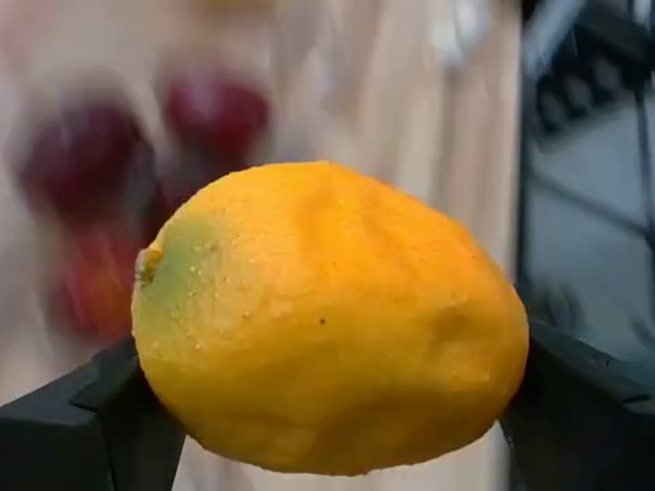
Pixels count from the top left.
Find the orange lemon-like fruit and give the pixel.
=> column 328, row 314
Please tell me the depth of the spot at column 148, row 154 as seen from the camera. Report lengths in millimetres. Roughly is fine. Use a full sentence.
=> In camera coordinates, the spot at column 148, row 154 has a depth of 275 mm.
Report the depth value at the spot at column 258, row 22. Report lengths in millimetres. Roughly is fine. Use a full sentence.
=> From where the picture was taken, the spot at column 258, row 22 is about 399 mm away.
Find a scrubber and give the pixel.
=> The camera can't see the scrubber from here.
